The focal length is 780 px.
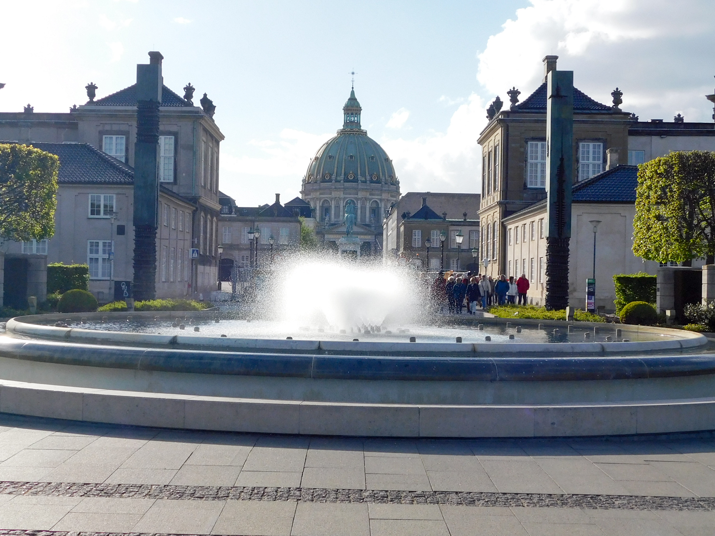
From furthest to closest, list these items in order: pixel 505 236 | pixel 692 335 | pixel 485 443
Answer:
1. pixel 505 236
2. pixel 692 335
3. pixel 485 443

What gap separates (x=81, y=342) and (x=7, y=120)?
57.4 m

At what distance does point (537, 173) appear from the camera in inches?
2384

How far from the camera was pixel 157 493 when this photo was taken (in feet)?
21.4

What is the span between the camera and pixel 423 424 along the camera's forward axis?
8.70 meters

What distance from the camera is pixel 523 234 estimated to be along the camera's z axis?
179ft

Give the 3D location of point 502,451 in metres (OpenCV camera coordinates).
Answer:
(1.54, 1.96, 8.41)

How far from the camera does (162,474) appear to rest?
710 centimetres

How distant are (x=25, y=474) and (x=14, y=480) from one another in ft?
0.71

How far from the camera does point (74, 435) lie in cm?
859

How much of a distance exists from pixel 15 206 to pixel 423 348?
1245 inches

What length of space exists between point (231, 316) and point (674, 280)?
1641 centimetres

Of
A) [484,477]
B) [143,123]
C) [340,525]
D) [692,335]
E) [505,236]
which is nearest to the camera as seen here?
[340,525]

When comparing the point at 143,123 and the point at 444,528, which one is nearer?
the point at 444,528

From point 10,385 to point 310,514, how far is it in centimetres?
502

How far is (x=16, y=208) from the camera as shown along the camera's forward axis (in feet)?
120

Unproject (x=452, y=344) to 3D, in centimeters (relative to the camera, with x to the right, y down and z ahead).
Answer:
(126, 101, 1047)

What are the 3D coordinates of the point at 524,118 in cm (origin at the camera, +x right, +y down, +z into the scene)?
(1257, -1125, 5985)

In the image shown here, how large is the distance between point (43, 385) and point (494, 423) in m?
5.45

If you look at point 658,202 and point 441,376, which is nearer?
point 441,376

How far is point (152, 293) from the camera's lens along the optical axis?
23.5 meters

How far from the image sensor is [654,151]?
218ft

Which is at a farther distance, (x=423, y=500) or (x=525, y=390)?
(x=525, y=390)
